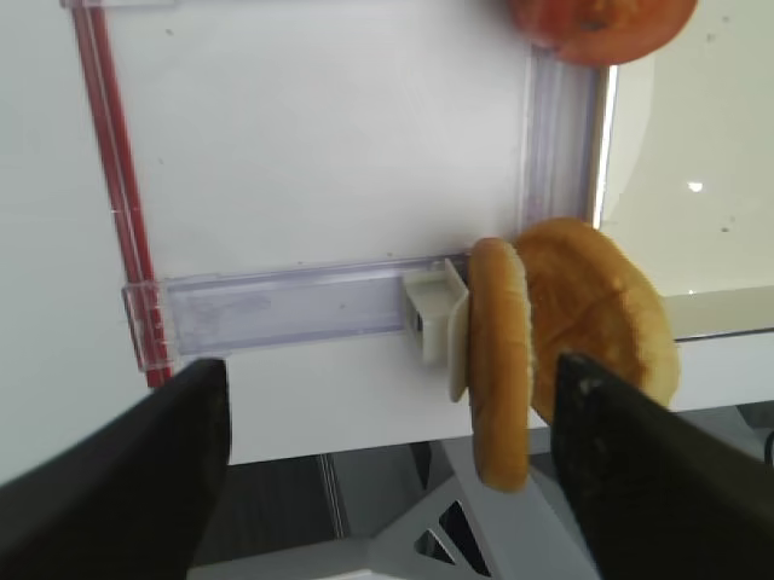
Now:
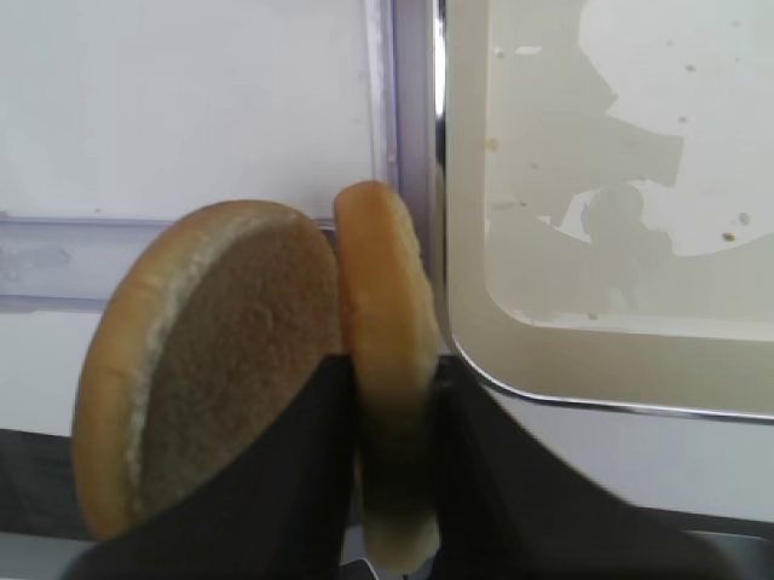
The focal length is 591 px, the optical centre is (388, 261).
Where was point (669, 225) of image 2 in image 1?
[691, 225]
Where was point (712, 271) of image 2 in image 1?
[713, 249]
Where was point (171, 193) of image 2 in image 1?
[366, 242]
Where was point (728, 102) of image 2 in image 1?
[721, 152]
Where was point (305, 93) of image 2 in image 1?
[476, 164]
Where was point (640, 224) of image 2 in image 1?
[676, 226]
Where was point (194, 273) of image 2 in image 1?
[525, 283]
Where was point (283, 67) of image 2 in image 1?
[463, 147]
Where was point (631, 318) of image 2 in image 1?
[670, 285]
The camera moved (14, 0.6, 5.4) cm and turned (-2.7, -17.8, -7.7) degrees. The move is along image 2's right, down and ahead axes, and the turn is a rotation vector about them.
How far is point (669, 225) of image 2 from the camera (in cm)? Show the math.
Match in image 1: (691, 225)
Lens distortion: small
Without the rotation = (691, 225) rotated by (2.7, 17.8, 7.7) degrees = (984, 250)
Parallax in x = 984 − 669 = 315 px
Pixels from centre = 984 − 388 = 596 px
Depth = (focal length × move right − pixels from centre × move ahead) / parallax = (591 × 14 − 596 × 5.4) / 315 = (8274 − 3218.4) / 315 = 5055.6 / 315 = 16.0 cm
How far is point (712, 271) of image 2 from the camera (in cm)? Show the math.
Match in image 1: (713, 249)
Lens distortion: small
Without the rotation = (713, 249) rotated by (2.7, 17.8, 7.7) degrees = (1013, 284)
Parallax in x = 1013 − 712 = 301 px
Pixels from centre = 1013 − 388 = 625 px
Depth = (focal length × move right − pixels from centre × move ahead) / parallax = (591 × 14 − 625 × 5.4) / 301 = (8274 − 3375) / 301 = 4899 / 301 = 16.3 cm
